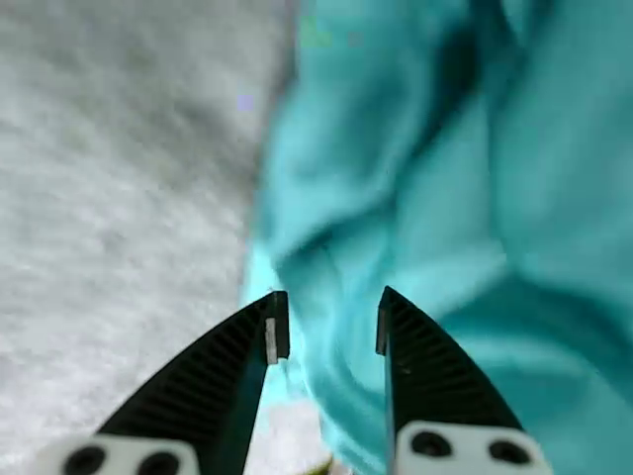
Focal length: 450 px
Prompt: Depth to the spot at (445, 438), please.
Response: Approximately 75 millimetres

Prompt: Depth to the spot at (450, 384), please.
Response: Approximately 91 millimetres

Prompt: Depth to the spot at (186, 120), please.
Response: Approximately 111 millimetres

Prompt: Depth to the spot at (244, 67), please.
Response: Approximately 106 millimetres

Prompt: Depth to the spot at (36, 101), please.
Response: Approximately 99 millimetres

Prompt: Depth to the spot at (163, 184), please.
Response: Approximately 121 millimetres

